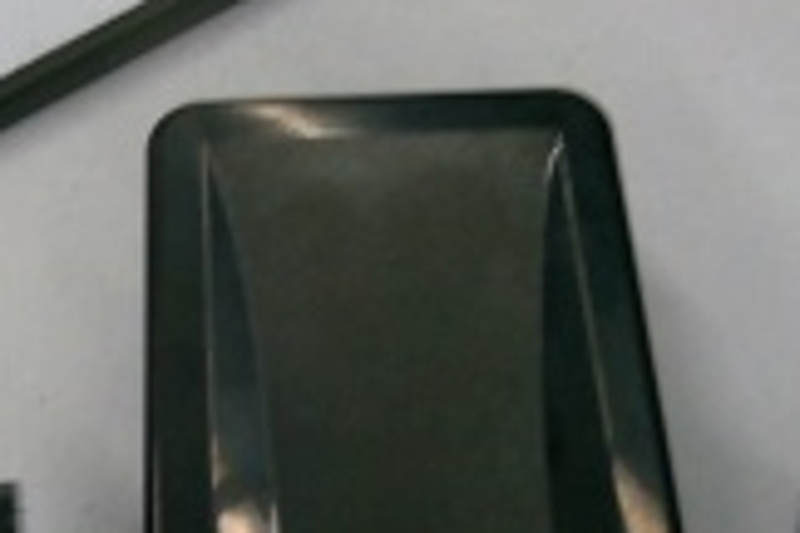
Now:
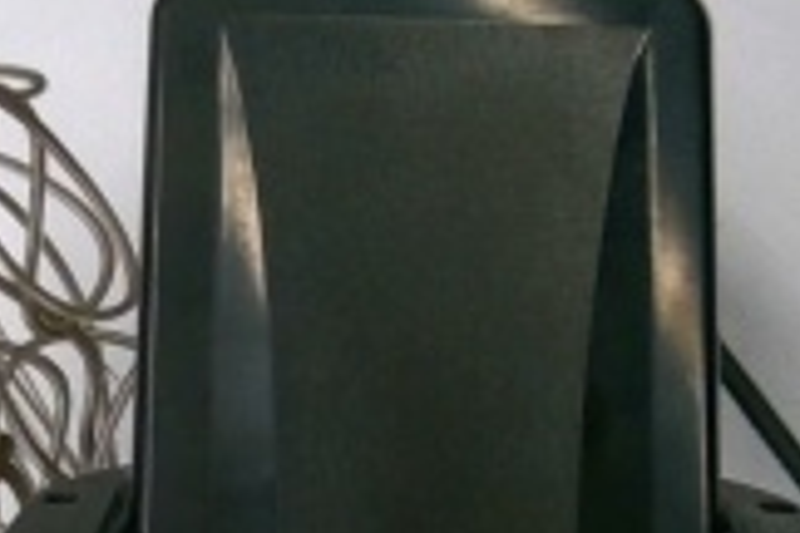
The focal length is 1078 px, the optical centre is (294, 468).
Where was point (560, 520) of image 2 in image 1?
moved
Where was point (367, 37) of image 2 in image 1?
moved
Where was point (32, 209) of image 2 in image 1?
out of view
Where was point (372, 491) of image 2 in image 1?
moved
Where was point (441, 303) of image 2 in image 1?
moved
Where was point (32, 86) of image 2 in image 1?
out of view
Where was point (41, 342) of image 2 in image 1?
out of view
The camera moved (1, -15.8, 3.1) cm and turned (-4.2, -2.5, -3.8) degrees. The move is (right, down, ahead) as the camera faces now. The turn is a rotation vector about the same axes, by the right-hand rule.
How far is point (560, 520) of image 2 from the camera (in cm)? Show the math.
Match in image 1: it moved, so can't triangulate
Depth ~ 7.9 cm
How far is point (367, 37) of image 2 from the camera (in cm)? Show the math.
Match in image 1: it moved, so can't triangulate
Depth ~ 8.2 cm
